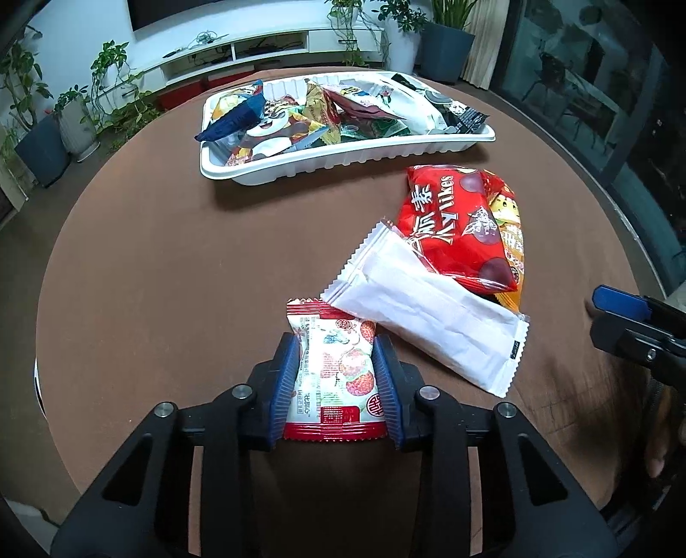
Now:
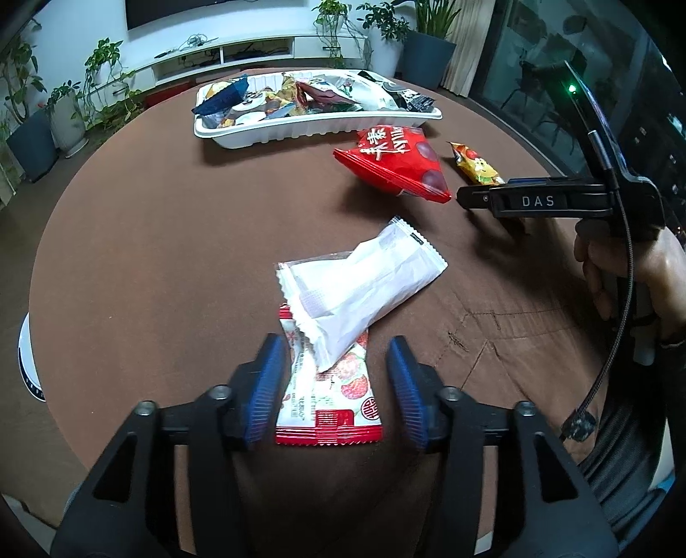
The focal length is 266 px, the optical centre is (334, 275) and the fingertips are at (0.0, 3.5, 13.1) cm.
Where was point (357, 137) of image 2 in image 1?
[403, 171]
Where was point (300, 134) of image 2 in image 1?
[335, 163]
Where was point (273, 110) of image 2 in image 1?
[301, 137]
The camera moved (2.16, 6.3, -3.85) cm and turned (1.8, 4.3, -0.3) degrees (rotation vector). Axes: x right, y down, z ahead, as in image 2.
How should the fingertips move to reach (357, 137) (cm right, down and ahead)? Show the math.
Same point in image 1: (403, 171)
Lens distortion: too large to triangulate
Estimated depth ≈ 26.6 cm
Right of the camera ≈ 2.5 cm
Down from the camera ≈ -15.2 cm
Offset = (right, down, depth) - fingertips = (2.5, -15.2, 26.6) - (0.0, 3.5, 13.1) = (2.5, -18.7, 13.5) cm
If I closed now, would that point be between the fingertips? no
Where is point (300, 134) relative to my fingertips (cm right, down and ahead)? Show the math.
Same point in image 1: (335, 163)
Lens distortion: too large to triangulate
Estimated depth ≈ 25.1 cm
Right of the camera ≈ -3.7 cm
Down from the camera ≈ -14.9 cm
Offset = (right, down, depth) - fingertips = (-3.7, -14.9, 25.1) - (0.0, 3.5, 13.1) = (-3.7, -18.4, 12.0) cm
If I closed now, would that point be between the fingertips? no
